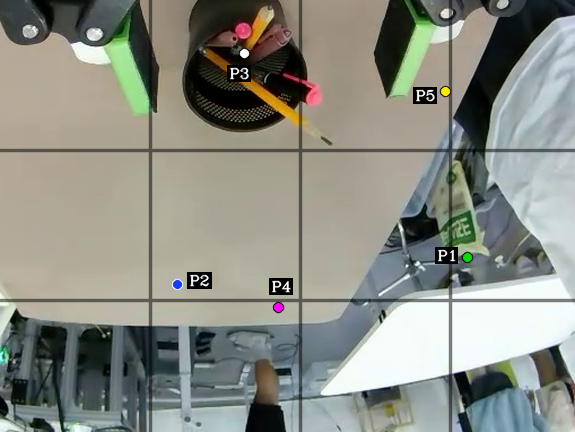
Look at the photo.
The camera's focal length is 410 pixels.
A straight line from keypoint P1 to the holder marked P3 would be two hundred fifty-four centimetres long.
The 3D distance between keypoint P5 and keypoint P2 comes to forty-six centimetres.
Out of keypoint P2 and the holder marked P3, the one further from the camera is keypoint P2.
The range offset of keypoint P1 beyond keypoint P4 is one hundred seventy-six centimetres.
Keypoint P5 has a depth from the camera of forty-one centimetres.
